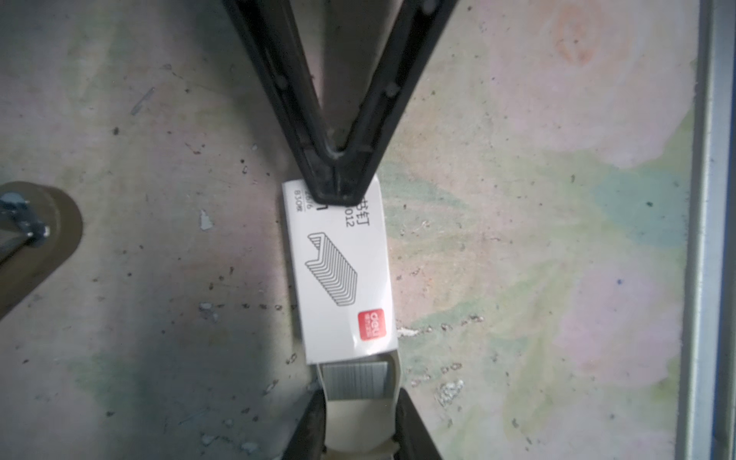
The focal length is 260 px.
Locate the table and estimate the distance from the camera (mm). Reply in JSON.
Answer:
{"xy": [518, 199], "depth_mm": 98}

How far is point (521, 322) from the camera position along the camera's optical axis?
0.323ft

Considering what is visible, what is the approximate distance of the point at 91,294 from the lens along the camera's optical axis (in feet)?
0.32

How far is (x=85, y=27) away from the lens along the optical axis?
0.309ft

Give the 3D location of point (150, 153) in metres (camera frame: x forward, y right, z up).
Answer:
(0.095, -0.077, 0.034)

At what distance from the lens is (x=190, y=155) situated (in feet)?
0.31

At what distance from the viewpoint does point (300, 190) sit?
86mm

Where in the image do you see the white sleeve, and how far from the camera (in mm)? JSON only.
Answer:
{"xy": [342, 270], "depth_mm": 82}

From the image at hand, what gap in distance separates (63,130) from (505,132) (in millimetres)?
164

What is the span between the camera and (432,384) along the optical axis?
0.10 meters

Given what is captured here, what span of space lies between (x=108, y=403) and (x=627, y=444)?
0.20 m

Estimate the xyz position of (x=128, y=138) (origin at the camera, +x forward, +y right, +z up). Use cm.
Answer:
(9.5, -8.4, 3.9)

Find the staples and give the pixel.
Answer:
[355,378]

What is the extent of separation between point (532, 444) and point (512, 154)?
4.10 inches

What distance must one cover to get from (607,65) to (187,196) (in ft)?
0.54

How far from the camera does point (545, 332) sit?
9.9 centimetres

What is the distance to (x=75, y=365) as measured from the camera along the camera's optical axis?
9.7 cm

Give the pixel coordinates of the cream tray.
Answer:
[358,434]
